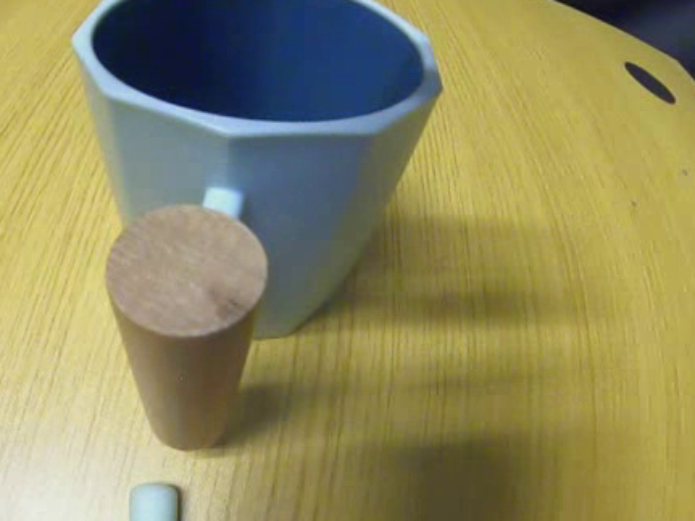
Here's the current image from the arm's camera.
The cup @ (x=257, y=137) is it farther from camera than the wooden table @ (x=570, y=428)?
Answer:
No
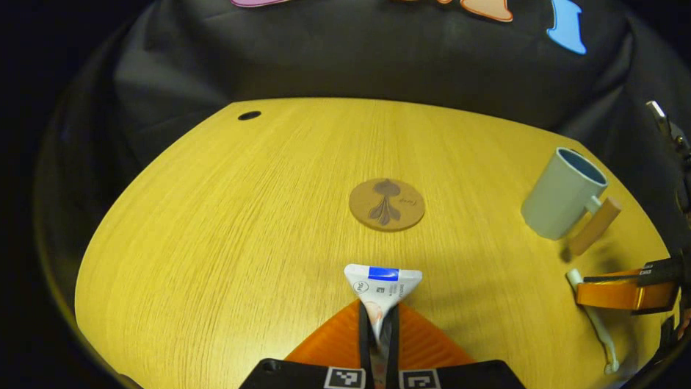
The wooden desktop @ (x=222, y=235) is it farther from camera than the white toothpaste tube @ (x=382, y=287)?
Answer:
Yes
